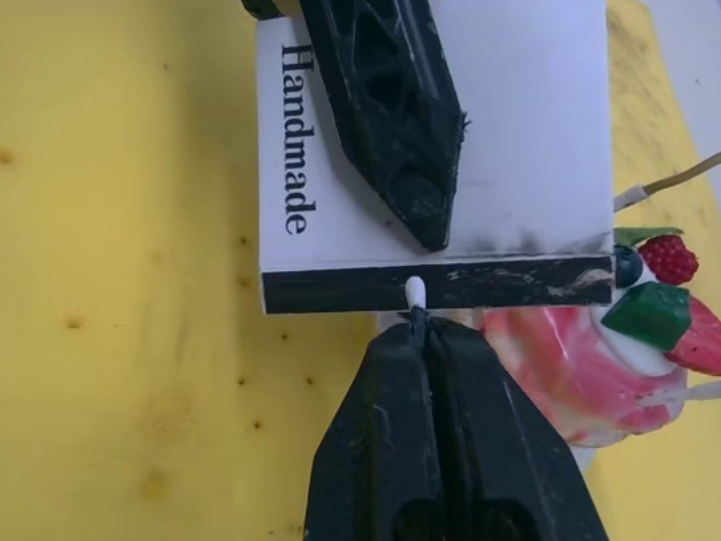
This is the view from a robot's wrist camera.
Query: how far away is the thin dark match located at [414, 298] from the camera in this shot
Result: Depth: 4.5 in.
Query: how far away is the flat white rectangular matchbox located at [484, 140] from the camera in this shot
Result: Depth: 4.5 in.
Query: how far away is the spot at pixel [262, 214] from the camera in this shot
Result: Depth: 4.9 in.
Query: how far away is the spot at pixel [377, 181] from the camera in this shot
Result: Depth: 4.5 in.
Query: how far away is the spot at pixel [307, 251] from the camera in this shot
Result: Depth: 4.8 in.
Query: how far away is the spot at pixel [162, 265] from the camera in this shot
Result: Depth: 6.7 in.
